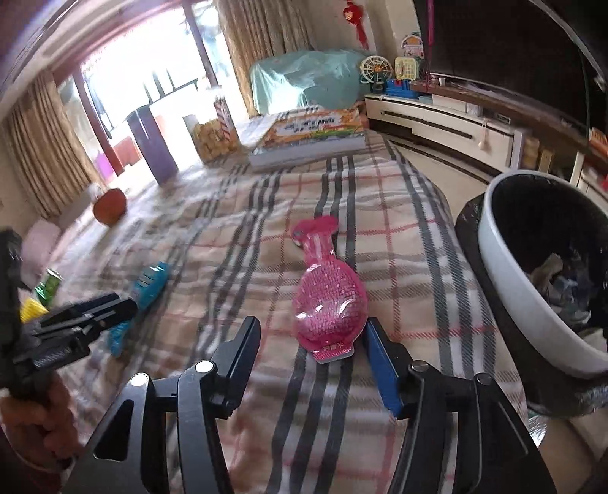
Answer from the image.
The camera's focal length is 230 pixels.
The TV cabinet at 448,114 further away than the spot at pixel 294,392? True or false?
true
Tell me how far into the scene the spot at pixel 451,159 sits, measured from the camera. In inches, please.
~43.8 in
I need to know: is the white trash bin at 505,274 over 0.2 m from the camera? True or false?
false
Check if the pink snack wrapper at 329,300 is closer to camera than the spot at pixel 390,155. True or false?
true
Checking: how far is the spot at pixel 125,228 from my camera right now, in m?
~0.304 m
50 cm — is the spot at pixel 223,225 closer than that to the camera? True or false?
true
